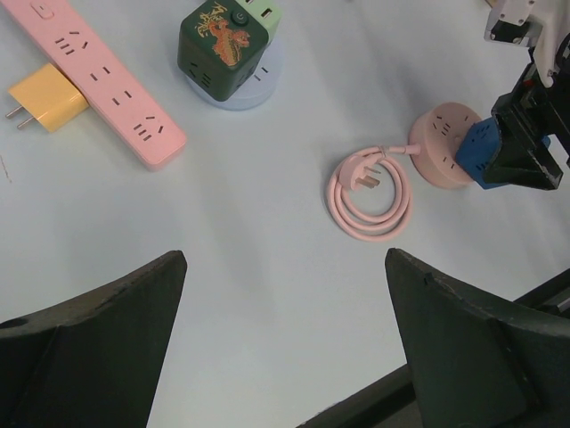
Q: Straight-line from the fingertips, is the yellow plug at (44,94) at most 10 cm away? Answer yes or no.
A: No.
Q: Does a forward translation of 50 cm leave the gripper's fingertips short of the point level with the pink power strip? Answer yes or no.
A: No.
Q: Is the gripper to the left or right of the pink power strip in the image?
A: right
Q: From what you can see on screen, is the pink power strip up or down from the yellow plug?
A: up
